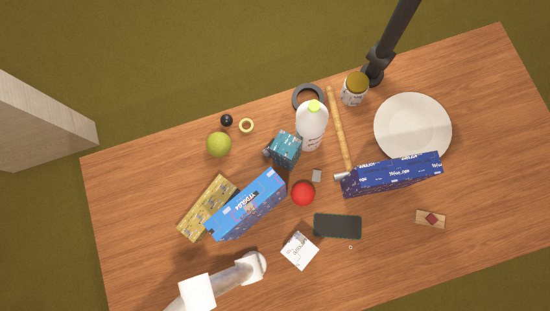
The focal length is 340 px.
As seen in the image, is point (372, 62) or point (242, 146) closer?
point (372, 62)

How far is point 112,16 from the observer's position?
2.361 metres

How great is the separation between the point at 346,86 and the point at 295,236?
488 mm

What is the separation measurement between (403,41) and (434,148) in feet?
4.465

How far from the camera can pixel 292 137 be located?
949 mm

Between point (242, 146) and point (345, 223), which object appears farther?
point (242, 146)

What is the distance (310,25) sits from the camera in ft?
7.465

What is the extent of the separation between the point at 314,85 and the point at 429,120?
1.304ft

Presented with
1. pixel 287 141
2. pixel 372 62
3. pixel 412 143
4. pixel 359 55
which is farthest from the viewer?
pixel 359 55

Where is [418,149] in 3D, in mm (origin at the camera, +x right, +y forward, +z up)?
(468, 1112, 18)

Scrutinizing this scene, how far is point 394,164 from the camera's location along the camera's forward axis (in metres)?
0.822

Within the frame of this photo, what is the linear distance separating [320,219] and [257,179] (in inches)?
14.04

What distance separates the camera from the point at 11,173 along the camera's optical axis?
7.041ft

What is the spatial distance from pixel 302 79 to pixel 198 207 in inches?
54.59

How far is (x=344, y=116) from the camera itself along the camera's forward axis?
115.3 cm

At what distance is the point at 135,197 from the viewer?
1126mm

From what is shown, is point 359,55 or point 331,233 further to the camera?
point 359,55

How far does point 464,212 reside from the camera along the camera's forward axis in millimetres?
1067

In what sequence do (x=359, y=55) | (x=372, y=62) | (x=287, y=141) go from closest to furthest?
(x=287, y=141) < (x=372, y=62) < (x=359, y=55)

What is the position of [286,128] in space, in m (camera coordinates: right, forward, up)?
(0.041, 1.153, 0.091)

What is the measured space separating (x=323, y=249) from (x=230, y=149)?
1.416ft

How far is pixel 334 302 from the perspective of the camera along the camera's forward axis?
3.372 ft

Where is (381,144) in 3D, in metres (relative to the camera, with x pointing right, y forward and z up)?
(0.347, 1.110, 0.035)
